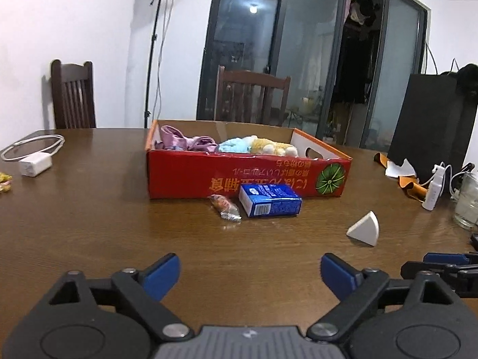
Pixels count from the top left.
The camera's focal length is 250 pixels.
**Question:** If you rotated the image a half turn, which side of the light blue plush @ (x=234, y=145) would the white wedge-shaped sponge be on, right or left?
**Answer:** left

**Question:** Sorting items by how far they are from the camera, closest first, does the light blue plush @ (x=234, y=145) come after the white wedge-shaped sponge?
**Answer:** yes

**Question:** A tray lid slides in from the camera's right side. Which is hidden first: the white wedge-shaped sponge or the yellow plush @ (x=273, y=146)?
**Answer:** the white wedge-shaped sponge

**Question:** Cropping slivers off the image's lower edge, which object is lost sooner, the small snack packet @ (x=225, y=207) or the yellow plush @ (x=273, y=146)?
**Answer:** the small snack packet

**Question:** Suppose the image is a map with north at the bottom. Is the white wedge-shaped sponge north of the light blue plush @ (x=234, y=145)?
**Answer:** yes

